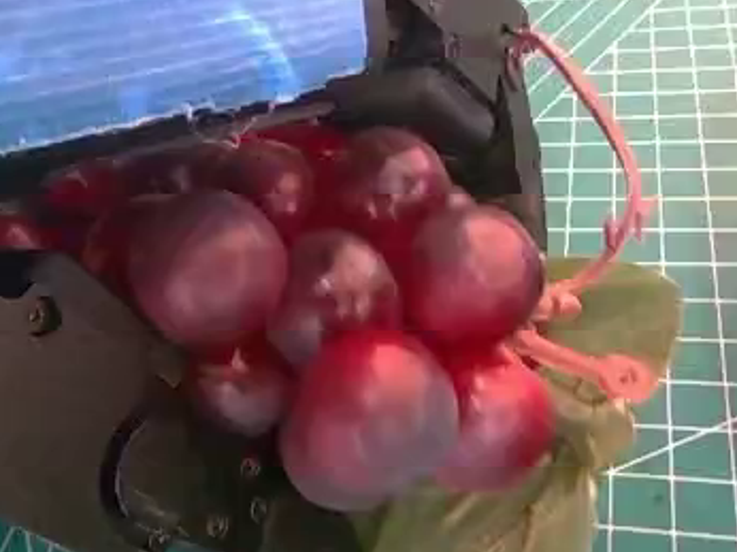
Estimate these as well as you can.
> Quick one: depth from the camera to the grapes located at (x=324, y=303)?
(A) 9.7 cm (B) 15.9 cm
A
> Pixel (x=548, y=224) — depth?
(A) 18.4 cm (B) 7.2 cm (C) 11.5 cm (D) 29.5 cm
A
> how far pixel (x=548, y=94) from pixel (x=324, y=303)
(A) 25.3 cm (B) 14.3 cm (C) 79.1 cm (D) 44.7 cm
B
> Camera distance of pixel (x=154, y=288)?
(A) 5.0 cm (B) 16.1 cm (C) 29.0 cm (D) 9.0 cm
D
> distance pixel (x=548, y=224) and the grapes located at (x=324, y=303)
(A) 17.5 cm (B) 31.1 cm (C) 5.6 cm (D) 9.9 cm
D
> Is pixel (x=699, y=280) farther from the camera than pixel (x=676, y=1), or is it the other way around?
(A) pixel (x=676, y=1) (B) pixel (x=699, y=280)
A
